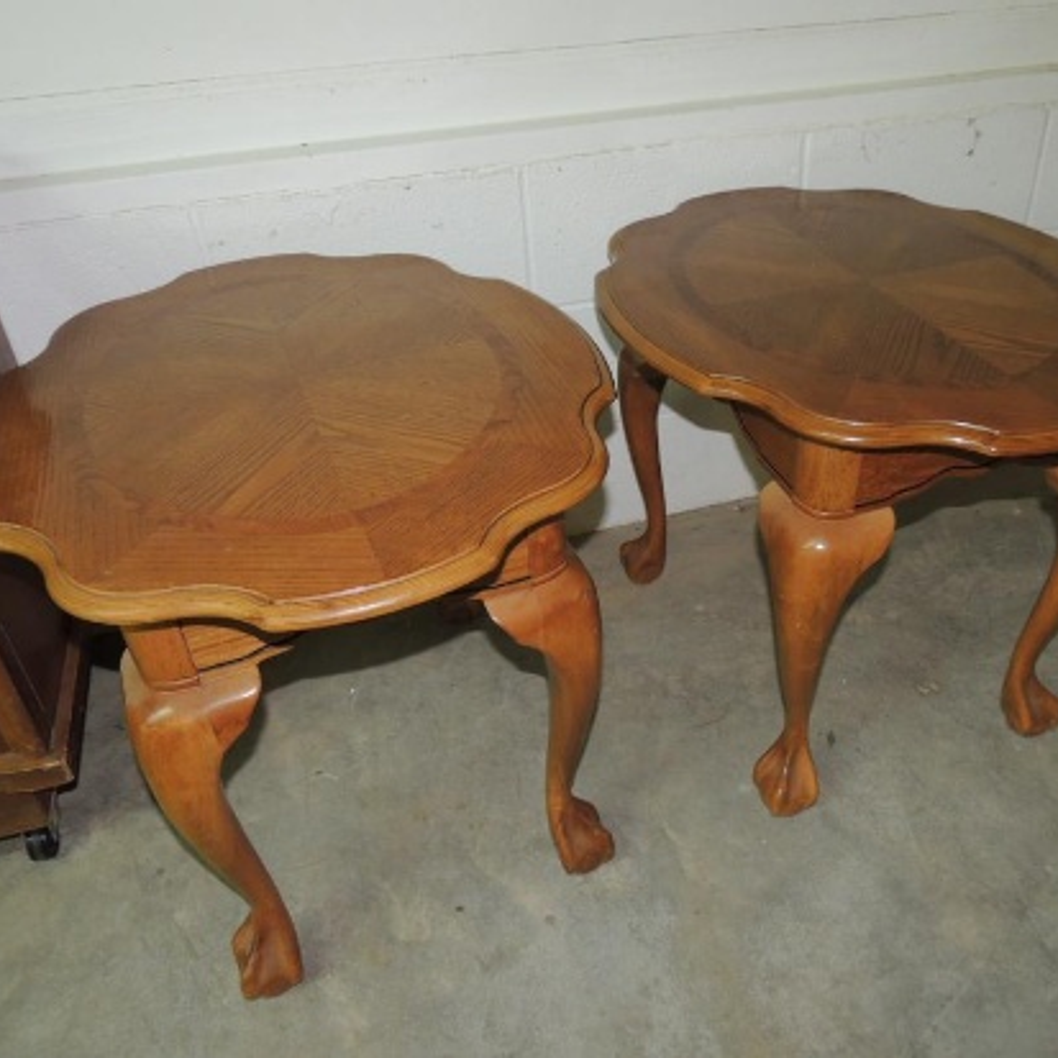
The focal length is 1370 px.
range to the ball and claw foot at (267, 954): 1.5 m.
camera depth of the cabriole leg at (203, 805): 1.3 m.
